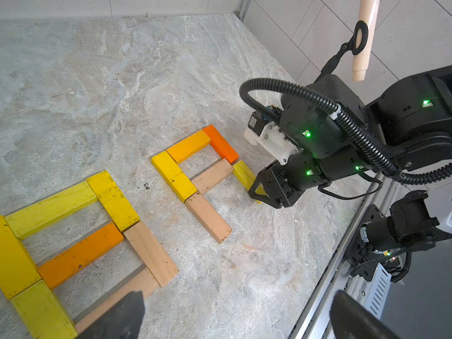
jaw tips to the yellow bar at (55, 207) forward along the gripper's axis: 15 cm
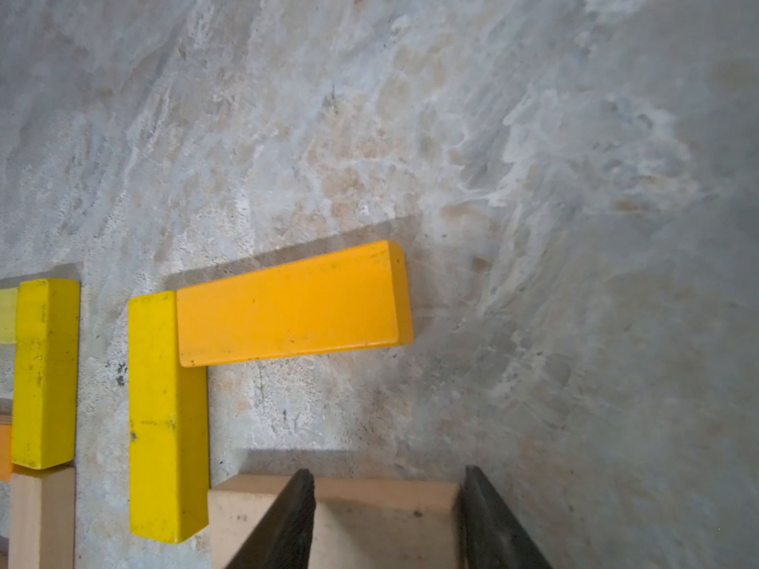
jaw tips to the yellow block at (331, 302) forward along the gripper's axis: 3 cm
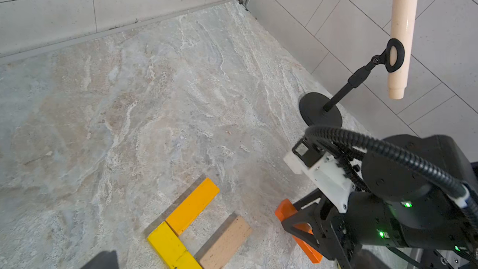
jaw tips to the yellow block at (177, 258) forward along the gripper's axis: 15 cm
